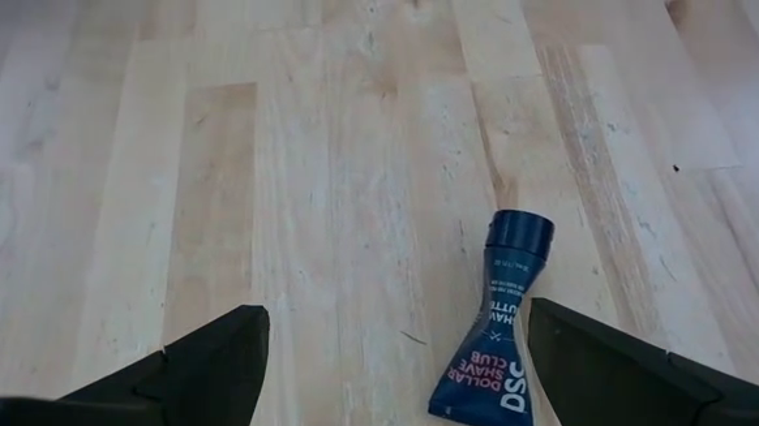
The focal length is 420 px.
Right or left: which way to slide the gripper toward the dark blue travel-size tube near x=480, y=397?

right

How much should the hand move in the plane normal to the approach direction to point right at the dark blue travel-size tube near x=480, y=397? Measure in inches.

right: 1.8 in / down: 3.0 in

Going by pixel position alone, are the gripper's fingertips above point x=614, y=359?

yes

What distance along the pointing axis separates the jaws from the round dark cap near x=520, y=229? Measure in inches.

approx. 3.4 in

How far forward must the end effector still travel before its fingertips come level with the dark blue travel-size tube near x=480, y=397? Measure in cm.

approx. 5.8 cm

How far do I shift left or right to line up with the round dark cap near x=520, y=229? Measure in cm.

right: 6.4 cm

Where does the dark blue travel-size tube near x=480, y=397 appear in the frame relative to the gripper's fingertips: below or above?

below

